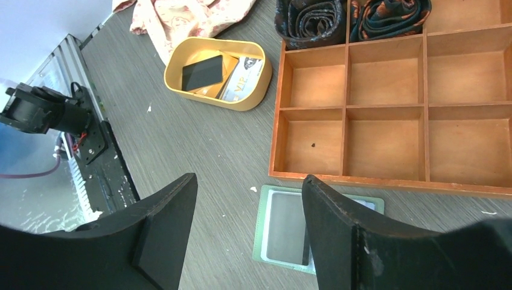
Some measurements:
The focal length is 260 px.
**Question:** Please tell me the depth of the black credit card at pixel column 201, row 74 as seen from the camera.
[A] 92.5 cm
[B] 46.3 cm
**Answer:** [B] 46.3 cm

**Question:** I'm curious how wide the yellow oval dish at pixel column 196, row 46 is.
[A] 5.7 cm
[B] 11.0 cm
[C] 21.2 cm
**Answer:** [B] 11.0 cm

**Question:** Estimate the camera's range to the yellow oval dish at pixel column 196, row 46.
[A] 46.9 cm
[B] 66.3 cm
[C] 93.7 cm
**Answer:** [A] 46.9 cm

